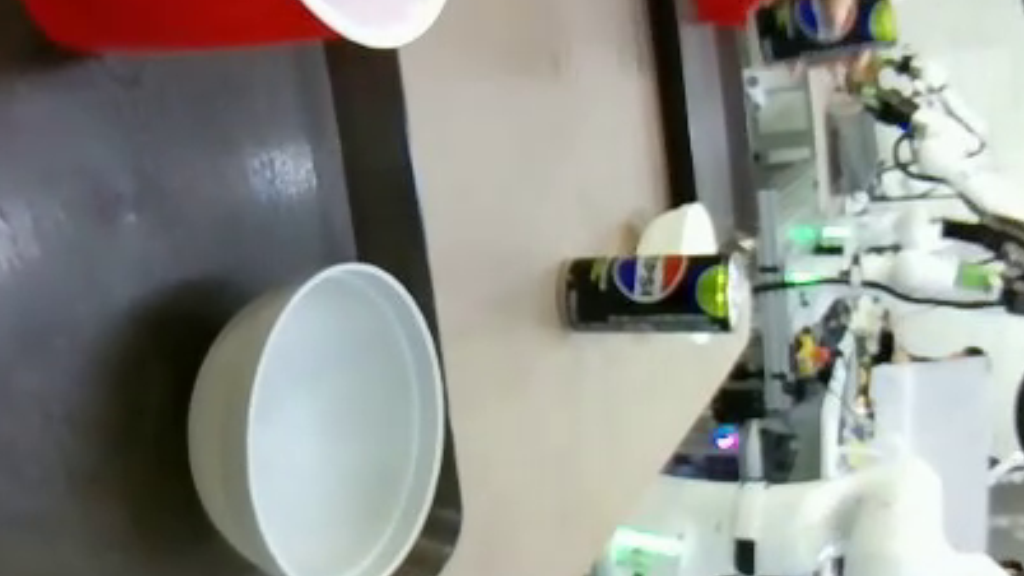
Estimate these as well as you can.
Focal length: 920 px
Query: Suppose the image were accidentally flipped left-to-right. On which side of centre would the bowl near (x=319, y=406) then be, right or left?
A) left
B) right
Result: B) right
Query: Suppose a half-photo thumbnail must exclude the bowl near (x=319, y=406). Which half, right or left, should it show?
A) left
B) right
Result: B) right
